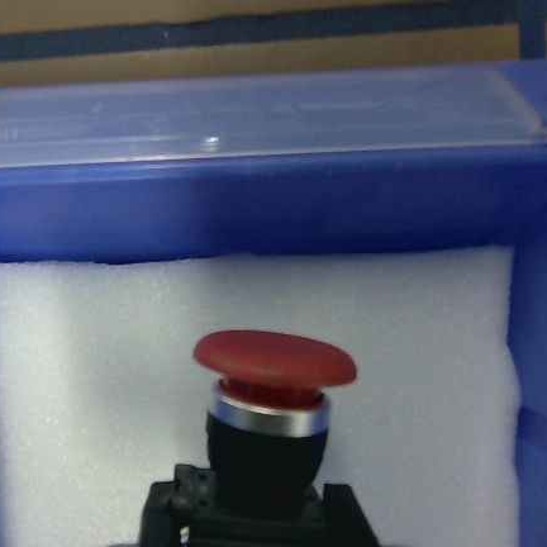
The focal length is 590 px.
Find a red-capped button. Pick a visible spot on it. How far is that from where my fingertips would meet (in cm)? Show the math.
Where the fingertips would meet: pixel (259, 516), depth ≈ 16.0 cm
Red-capped button: pixel (279, 370), depth ≈ 13.0 cm
Forward = object depth − fingertip depth = 13.0 − 16.0 = -3.0 cm
Right of the fingertips ≈ 0.2 cm
Down from the fingertips ≈ -4.3 cm
Straight-line distance = √(forward² + right² + down²) = √((-3.0)² + 0.2² + (-4.3)²) = 5.2 cm
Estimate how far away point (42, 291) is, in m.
0.190
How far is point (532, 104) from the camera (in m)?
0.152
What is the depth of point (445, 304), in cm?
18.6
